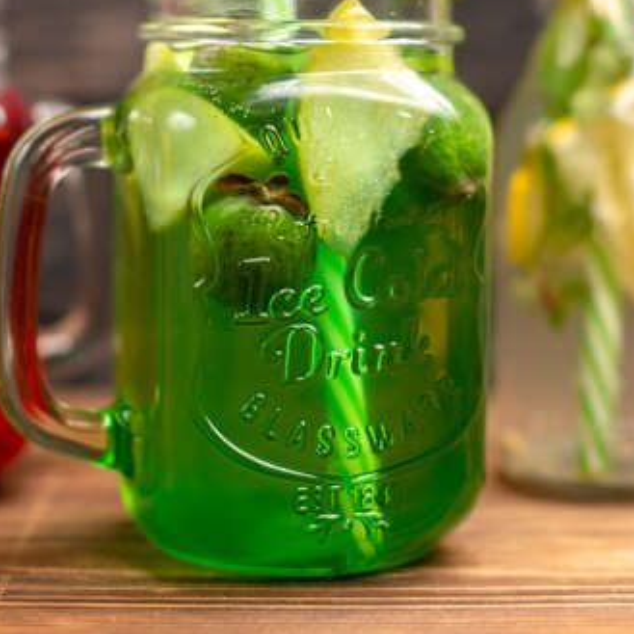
### Is the gap between the camera and the green and white striped straw at x=284, y=10 smaller than 30 in? Answer in JSON.
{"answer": true}

### Work out how far the green and white striped straw at x=284, y=10 is from the lemon slice at x=357, y=124. (Unit: inches) Answer in JSON.
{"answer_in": 1.1}

### The glass mason jar mug at x=276, y=264 is less than 8.5 in from camera, true? Answer in JSON.
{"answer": false}

### Compute the depth of the lemon slice at x=357, y=124 in camera coordinates. (Unit: inches) Answer in JSON.
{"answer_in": 19.8}

